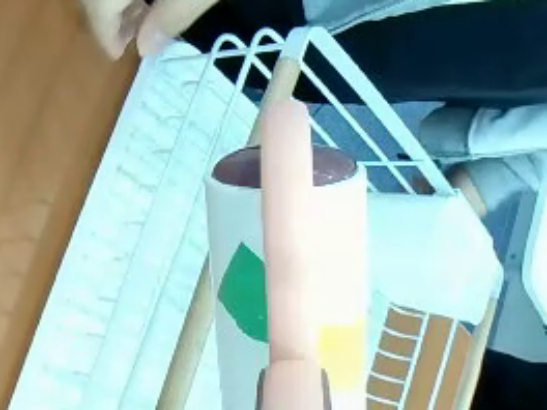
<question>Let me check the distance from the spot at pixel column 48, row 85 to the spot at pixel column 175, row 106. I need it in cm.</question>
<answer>11.0</answer>
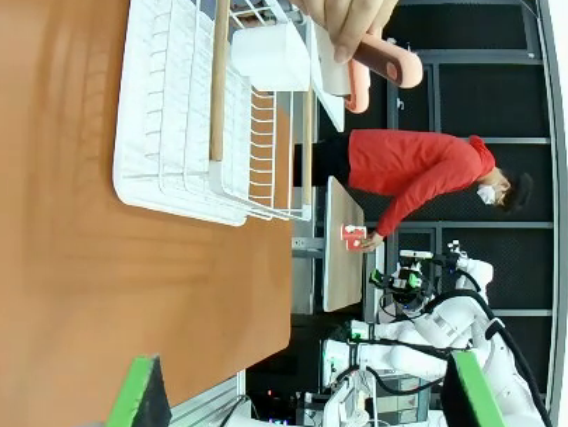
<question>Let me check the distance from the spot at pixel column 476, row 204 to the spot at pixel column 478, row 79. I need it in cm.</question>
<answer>137.7</answer>
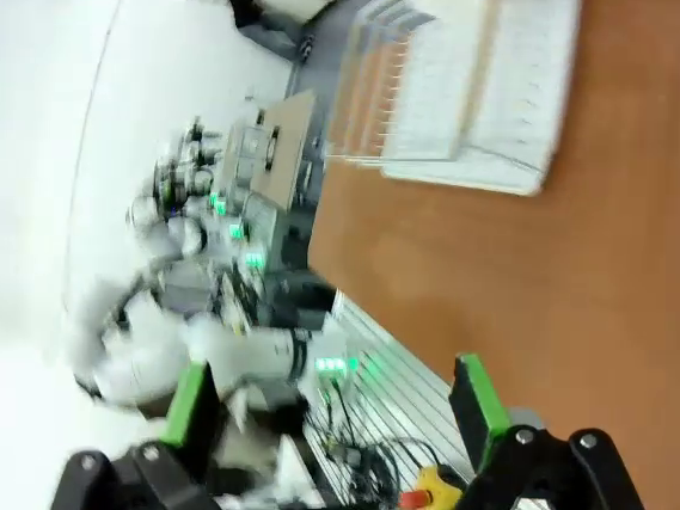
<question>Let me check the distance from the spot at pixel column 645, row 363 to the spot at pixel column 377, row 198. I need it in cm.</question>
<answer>66.7</answer>
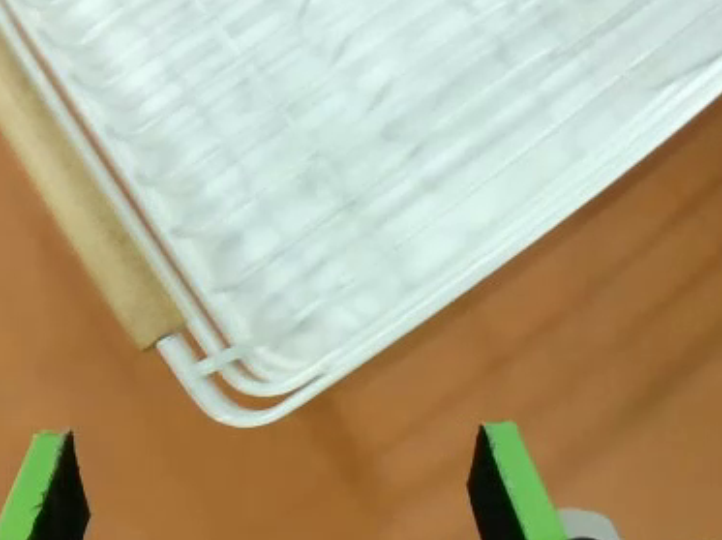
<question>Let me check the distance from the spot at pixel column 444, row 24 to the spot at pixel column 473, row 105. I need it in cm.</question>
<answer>4.0</answer>
